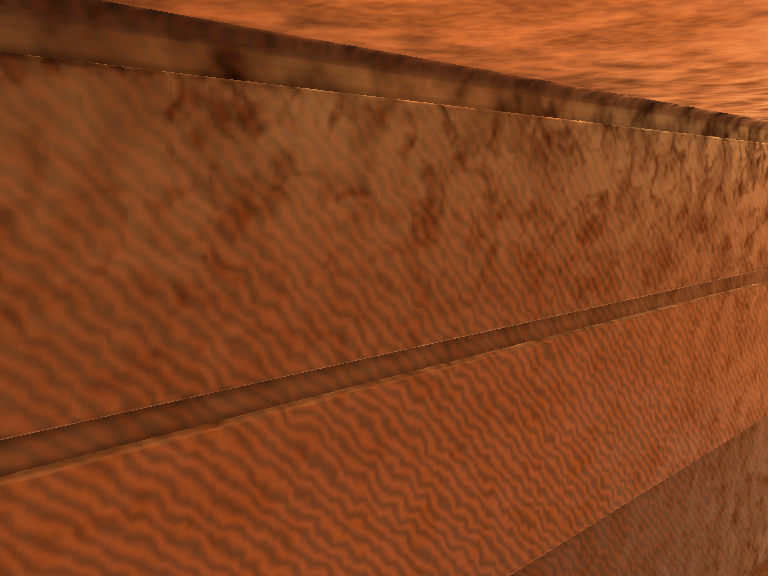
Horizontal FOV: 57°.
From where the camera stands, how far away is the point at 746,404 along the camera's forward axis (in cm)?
113.8

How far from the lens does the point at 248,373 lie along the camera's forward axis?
1.548 feet

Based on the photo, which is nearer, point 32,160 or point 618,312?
point 32,160

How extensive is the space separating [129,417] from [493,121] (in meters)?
0.390

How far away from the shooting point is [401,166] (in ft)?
1.805

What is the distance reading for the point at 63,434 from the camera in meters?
0.396

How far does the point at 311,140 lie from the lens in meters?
0.488

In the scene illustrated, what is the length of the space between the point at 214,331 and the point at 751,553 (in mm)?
1185

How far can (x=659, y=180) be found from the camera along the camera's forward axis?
851 mm

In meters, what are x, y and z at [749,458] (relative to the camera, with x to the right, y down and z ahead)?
(0.616, 0.287, 1.190)

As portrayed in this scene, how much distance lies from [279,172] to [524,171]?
0.278 metres

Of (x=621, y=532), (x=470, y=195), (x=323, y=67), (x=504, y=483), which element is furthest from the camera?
(x=621, y=532)

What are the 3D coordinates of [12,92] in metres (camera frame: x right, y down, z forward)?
(-0.188, -0.099, 0.356)

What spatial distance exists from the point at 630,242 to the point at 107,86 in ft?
2.017

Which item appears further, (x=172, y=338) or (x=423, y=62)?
(x=423, y=62)

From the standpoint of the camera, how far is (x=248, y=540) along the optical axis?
48.6 centimetres

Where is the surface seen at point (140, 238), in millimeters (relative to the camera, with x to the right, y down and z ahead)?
(-142, -29, 411)

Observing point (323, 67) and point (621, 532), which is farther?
point (621, 532)

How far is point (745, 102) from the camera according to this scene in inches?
32.39

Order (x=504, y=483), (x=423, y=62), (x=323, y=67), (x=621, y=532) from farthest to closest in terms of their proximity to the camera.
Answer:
(x=621, y=532) → (x=504, y=483) → (x=423, y=62) → (x=323, y=67)

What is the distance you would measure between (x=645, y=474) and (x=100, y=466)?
720mm

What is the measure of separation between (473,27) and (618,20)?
0.085 meters

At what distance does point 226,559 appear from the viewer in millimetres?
475
